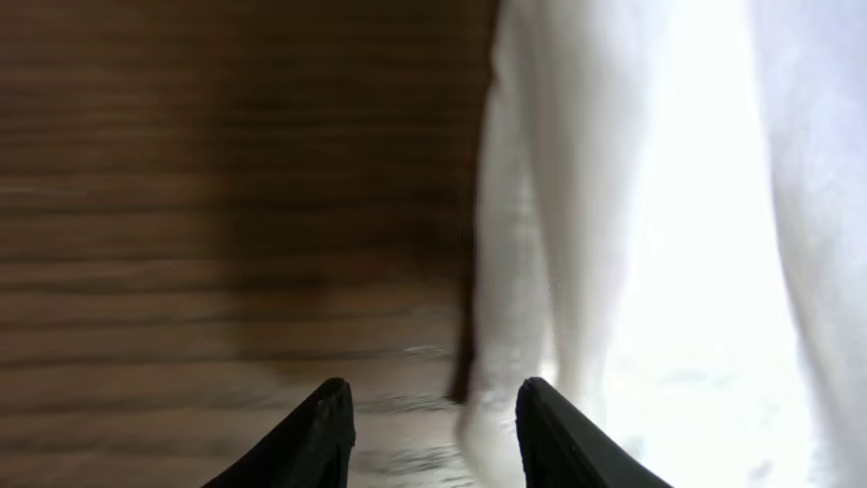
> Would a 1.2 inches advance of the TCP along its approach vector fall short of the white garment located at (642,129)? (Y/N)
Y
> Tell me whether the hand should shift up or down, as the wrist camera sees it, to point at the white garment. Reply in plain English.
Direction: up.
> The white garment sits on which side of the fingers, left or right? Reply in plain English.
Right, no doubt.
